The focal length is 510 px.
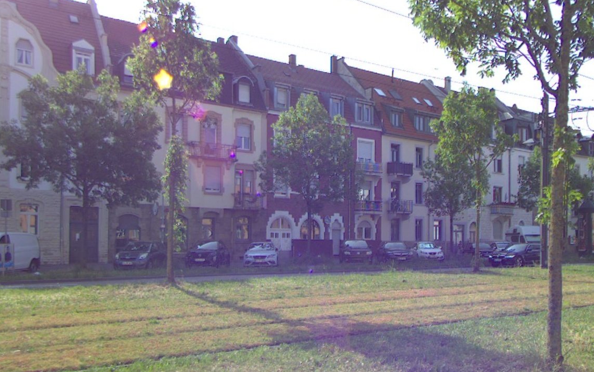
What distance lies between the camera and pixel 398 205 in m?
47.8

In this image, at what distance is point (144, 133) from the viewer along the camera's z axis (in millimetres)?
26068

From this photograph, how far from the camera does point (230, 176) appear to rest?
37552 millimetres

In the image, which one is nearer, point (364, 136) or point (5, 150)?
point (5, 150)

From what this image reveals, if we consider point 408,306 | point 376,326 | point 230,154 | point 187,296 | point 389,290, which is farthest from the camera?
point 230,154

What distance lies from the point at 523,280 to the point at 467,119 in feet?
22.6

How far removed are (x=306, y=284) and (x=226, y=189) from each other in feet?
77.5

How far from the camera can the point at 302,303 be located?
10509 millimetres

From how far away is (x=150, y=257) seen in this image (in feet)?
78.5

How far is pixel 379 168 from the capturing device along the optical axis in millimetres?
45799

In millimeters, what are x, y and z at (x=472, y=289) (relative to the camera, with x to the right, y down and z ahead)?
(4780, 2696, 13958)

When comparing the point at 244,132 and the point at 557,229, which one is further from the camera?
the point at 244,132

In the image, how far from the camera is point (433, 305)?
34.6 feet

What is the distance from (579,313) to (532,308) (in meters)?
1.32

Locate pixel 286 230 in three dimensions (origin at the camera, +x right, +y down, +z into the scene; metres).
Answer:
(-0.84, 3.47, 41.76)

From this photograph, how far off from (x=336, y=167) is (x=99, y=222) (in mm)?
15553

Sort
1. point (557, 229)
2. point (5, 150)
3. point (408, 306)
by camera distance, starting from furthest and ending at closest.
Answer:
point (5, 150), point (408, 306), point (557, 229)

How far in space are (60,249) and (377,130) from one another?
92.9 feet

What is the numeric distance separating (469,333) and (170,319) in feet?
15.9

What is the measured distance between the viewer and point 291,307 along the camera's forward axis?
992cm

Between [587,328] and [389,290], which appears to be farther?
[389,290]

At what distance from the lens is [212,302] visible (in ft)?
34.9

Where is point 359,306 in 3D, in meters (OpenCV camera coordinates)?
(1.27, 2.35, 10.31)
